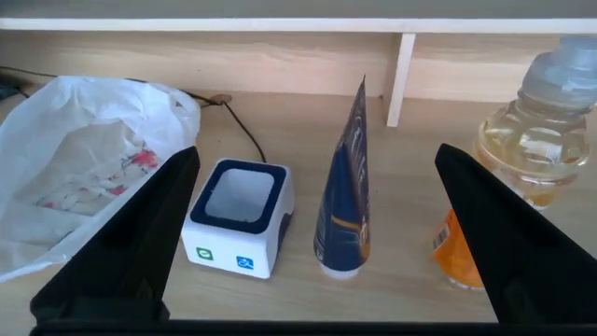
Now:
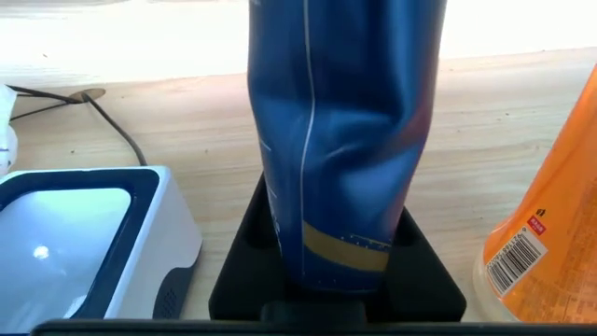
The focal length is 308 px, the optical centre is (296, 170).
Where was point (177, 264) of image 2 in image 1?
[286, 211]
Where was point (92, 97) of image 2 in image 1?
[226, 102]
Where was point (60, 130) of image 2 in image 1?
[209, 123]
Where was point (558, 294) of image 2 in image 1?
[449, 251]
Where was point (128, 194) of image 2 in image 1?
[273, 178]
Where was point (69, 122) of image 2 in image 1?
[213, 119]
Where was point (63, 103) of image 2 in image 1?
[208, 104]
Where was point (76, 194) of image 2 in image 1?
[249, 173]
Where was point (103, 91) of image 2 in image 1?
[230, 97]
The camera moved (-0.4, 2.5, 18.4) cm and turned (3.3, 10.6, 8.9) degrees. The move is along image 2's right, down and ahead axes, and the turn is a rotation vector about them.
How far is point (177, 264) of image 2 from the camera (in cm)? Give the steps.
Match in image 1: (286, 211)
Lens distortion: small
With the camera's turn undone = (286, 211) rotated by (-3.3, -10.6, -8.9) degrees = (236, 236)
Shift in x = 236 - 177 = 59 px
Pixels from centre = 236 - 296 = -60 px
Depth = (focal length * move right - pixels from centre * move ahead) / shift = (308 * (-0.4) - (-60) * 18.4) / 59 = (-123.2 - (-1104)) / 59 = 980.8 / 59 = 16.6 cm
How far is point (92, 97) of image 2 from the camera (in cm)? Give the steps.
Match in image 1: (226, 102)
Lens distortion: small
With the camera's turn undone = (226, 102) rotated by (-3.3, -10.6, -8.9) degrees = (155, 133)
Shift in x = 155 - 92 = 63 px
Pixels from centre = 155 - 296 = -141 px
Depth = (focal length * move right - pixels from centre * move ahead) / shift = (308 * (-0.4) - (-141) * 18.4) / 63 = (-123.2 - (-2594.4)) / 63 = 2471.2 / 63 = 39.2 cm
